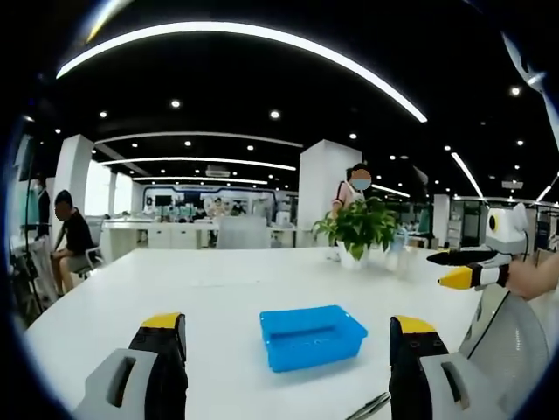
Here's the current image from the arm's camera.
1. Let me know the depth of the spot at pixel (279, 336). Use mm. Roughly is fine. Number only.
319
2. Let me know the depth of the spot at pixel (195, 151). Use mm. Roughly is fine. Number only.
4004
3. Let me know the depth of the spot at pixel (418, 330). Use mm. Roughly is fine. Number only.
70
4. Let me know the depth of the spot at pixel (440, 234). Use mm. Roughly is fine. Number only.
4195
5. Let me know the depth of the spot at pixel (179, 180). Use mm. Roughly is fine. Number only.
4618
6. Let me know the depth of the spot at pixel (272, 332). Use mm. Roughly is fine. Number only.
325
